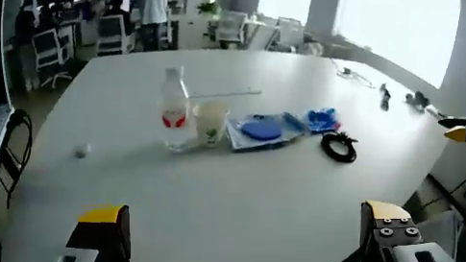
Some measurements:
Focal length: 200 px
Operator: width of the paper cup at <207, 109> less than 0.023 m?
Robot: No.
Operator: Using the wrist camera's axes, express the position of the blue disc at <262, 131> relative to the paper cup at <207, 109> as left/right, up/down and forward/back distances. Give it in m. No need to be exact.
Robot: 0.13 m right, then 0.05 m down, then 0.06 m forward.
